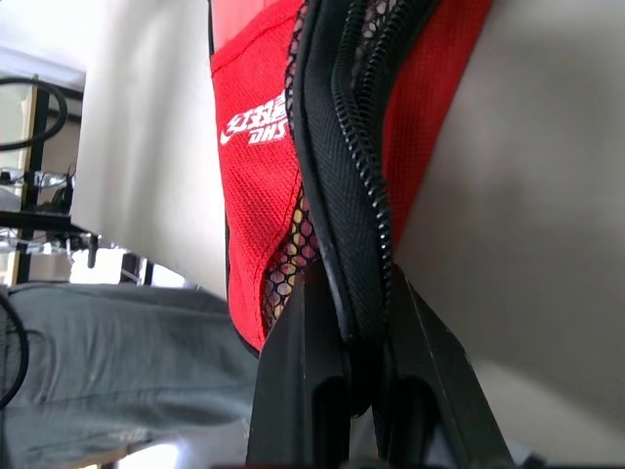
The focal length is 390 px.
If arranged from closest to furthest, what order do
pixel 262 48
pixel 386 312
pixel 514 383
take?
pixel 386 312
pixel 514 383
pixel 262 48

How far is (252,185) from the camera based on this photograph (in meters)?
0.12

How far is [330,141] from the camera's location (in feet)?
0.22

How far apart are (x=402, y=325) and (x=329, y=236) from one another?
0.066 feet

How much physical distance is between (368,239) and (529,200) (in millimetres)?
47

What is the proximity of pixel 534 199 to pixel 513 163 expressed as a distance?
10mm

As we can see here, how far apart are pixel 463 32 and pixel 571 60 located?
0.03m

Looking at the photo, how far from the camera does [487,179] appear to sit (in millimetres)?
94

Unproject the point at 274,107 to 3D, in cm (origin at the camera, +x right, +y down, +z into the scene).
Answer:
(-1.0, -4.0, 12.1)

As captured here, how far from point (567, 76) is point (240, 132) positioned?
0.312ft

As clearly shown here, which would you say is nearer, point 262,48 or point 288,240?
point 288,240

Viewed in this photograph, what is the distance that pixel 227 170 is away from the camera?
0.14 m

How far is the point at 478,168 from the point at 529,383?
0.05m

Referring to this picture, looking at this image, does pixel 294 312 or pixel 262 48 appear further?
pixel 262 48

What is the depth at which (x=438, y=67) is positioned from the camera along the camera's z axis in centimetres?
9.7

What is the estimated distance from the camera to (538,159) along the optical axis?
0.09 meters

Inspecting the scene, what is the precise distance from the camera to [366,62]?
77mm

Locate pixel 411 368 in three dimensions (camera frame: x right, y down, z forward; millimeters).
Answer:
(16, 21, 60)

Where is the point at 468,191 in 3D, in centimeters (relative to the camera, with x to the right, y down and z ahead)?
(4.1, -1.1, 9.8)

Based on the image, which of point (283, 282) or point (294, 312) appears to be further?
point (283, 282)

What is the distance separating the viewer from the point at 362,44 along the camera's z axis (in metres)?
0.08

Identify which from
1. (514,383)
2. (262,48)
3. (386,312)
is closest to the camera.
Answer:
(386,312)

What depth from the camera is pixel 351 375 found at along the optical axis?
0.07 m
